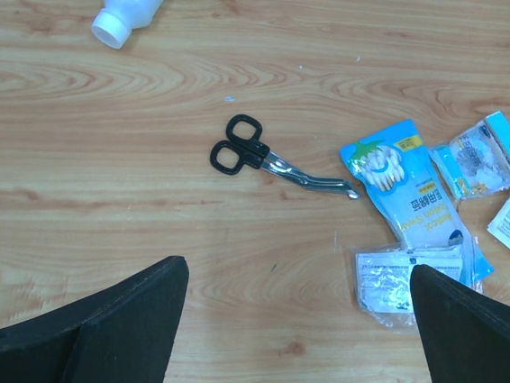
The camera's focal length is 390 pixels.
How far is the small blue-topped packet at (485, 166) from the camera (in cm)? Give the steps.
True size ~ 7.1 cm
Edge pixels: (465, 131), (500, 191)
Apparent size = sqrt((500 - 465)**2 + (191 - 131)**2) = 69 px
Depth = focal length * true size / apparent size = 390 * 7.1 / 69 = 40.1 cm
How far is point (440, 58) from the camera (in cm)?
43.1
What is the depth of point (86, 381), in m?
0.081
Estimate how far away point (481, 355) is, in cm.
9.0
